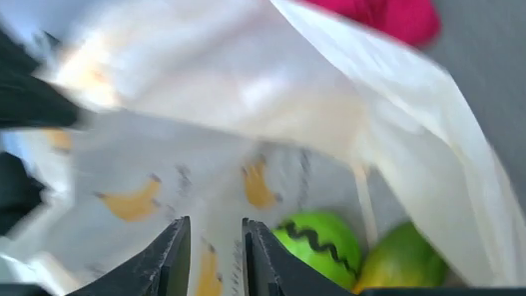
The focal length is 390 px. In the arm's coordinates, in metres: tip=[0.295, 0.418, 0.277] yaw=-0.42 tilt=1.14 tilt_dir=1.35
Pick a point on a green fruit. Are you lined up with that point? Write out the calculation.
Green fruit: pixel (318, 248)
Going straight down, the gripper lands at: (313, 252)
Error right in the picture ≈ 0.005 m
Error up in the picture ≈ 0.003 m
Picture right, in the arm's axes = (cos(yaw), sin(yaw)) = (cos(-0.42), sin(-0.42)) = (0.913, -0.408)
Picture up, in the arm's axes = (-sin(yaw), cos(yaw)) = (0.408, 0.913)
Move = error right × picture right + error up × picture up = 0.005 × (0.913, -0.408) + 0.003 × (0.408, 0.913) = (0.006, 0.001) m
Target = tip + move = (0.295, 0.418) + (0.006, 0.001) = (0.301, 0.419) m
Length of the move = √(0.006² + 0.001²) = 0.006 m
Lined up (within 0.02 m)? 0.006 < 0.02, so yes
